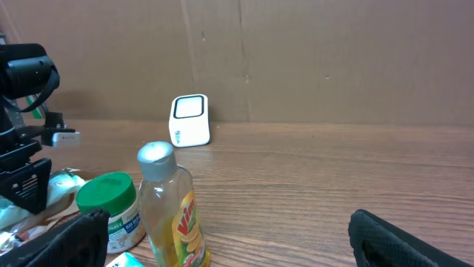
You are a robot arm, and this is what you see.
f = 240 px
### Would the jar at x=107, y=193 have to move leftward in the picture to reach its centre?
no

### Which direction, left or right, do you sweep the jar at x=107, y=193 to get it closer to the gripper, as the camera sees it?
right

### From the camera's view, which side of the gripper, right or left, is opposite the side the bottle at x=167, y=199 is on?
right

